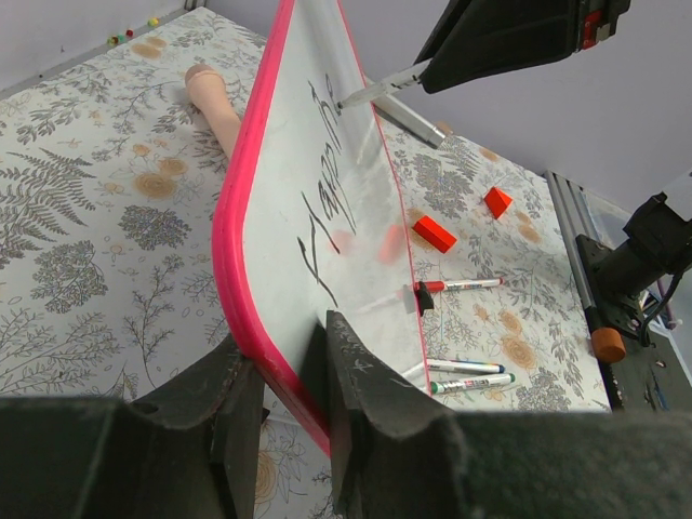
To bring the tool in line with the marker @ <477, 383>, nudge it right.
Distance from the fingertips to the whiteboard @ <311, 256>: 0.023 meters.
Ignoring sideways offset, the marker @ <477, 383> is ahead of the fingertips along the approach axis by 0.108 meters.
